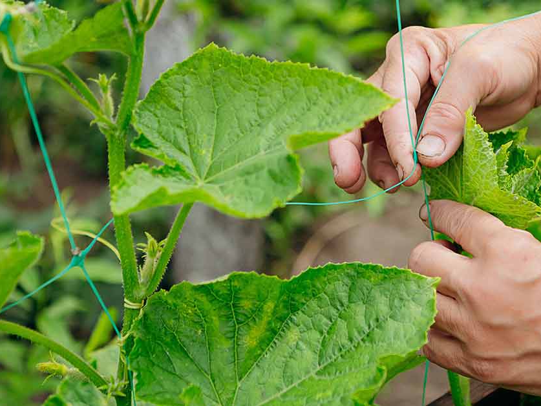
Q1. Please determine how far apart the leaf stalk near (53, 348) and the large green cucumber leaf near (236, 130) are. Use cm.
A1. About 13.5cm, straight-line.

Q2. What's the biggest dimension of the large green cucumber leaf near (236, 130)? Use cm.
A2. Approximately 13.2cm.

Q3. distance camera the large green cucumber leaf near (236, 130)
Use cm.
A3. 53.8cm or so.

